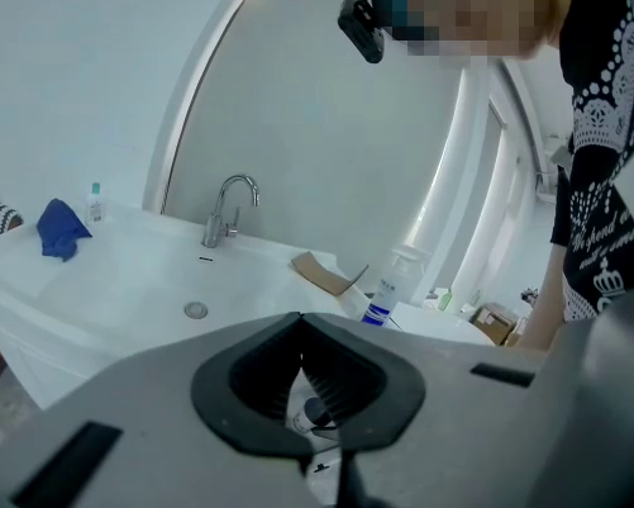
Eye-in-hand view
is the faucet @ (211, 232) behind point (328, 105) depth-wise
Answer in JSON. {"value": false}
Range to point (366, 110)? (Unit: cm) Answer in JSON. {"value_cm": 82.3}
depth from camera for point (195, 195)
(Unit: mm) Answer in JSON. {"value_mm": 684}
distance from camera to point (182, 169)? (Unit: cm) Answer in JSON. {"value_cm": 61.7}
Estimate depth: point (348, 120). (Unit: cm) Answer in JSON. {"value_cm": 81.3}
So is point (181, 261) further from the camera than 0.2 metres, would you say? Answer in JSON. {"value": true}
